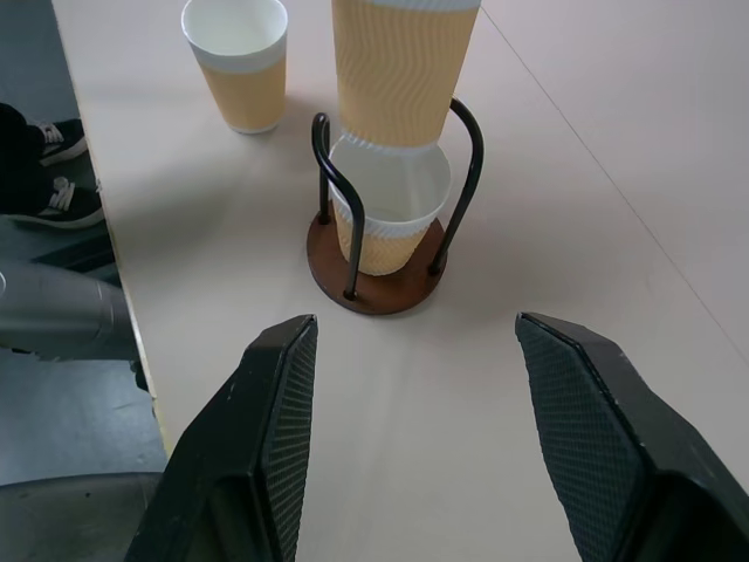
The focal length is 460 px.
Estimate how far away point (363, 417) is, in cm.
29.8
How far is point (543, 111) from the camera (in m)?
0.42
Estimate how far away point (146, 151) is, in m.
0.36
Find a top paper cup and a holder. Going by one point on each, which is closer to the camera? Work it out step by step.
Top paper cup: pixel (402, 49), depth ~ 18.0 cm
Holder: pixel (391, 293), depth ~ 32.4 cm
Comparison: 18.0 < 32.4
Closer to the camera: top paper cup
